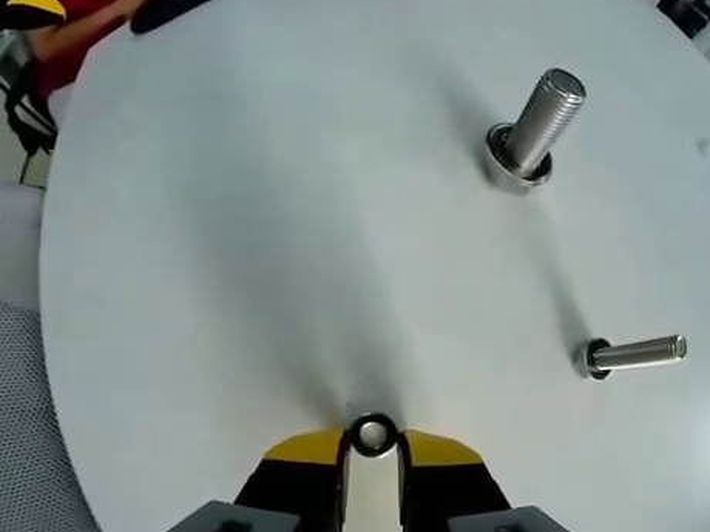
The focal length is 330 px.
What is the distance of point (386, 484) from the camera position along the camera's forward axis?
0.370ft

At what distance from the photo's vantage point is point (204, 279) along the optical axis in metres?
0.143

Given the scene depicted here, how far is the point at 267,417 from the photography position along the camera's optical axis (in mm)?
123

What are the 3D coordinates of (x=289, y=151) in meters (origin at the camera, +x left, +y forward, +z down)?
(0.034, 0.162, -0.060)

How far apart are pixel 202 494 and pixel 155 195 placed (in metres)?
0.160

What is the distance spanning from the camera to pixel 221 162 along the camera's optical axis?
163 millimetres

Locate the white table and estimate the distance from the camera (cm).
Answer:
(238, 224), 15.1 cm

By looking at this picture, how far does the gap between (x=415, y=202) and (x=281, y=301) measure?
0.076 metres

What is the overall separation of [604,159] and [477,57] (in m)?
0.110

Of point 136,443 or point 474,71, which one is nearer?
point 136,443

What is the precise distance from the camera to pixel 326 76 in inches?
7.10

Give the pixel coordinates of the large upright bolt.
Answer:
[539,121]

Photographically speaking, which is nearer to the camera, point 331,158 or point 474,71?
point 331,158

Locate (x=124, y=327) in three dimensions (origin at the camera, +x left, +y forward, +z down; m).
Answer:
(0.120, 0.138, 0.029)

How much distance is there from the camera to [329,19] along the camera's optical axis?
0.674 feet

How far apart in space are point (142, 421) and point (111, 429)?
26 millimetres

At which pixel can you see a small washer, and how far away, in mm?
[358, 437], 117 mm

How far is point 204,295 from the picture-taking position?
14.1 centimetres

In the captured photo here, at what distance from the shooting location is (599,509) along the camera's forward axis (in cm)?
9.7

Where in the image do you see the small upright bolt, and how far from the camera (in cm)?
[633,355], 8.9 cm
